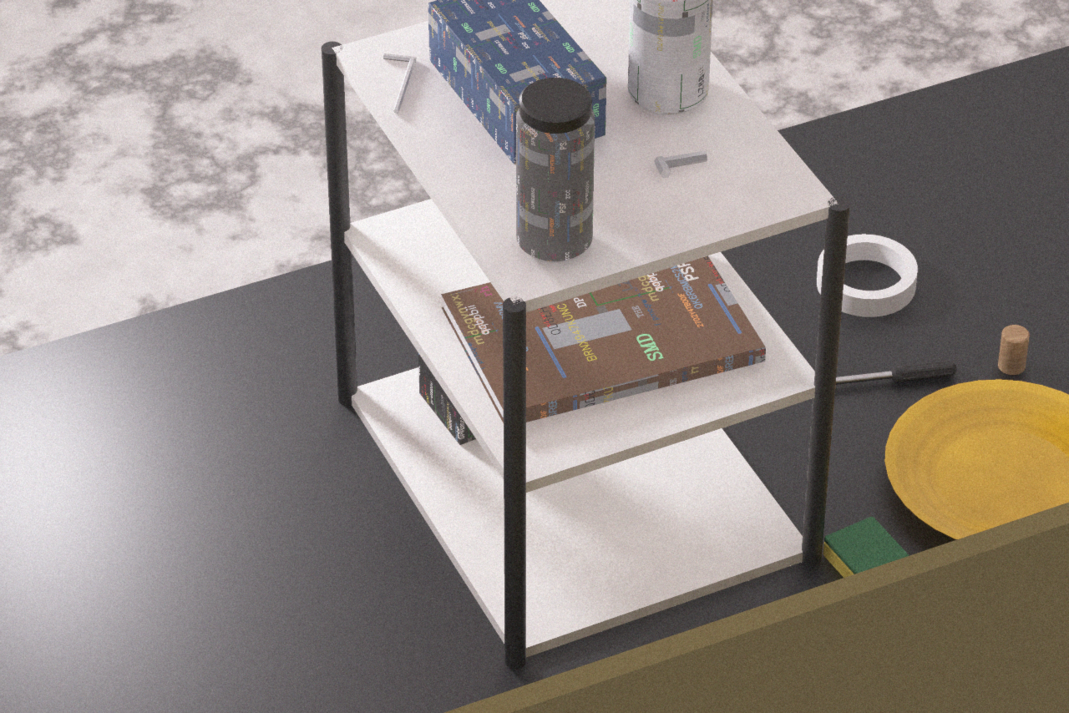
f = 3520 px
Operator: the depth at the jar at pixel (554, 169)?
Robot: 2.87 m.
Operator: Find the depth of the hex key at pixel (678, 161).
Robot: 3.04 m.
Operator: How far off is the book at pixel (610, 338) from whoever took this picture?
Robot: 3.16 m.
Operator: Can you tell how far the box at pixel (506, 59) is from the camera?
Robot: 3.05 m.
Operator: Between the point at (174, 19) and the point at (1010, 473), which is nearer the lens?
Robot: The point at (1010, 473).
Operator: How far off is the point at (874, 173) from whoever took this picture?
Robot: 3.72 m.
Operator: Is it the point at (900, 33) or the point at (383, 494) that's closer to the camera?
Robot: The point at (383, 494).
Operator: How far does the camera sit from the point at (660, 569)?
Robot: 3.26 m.
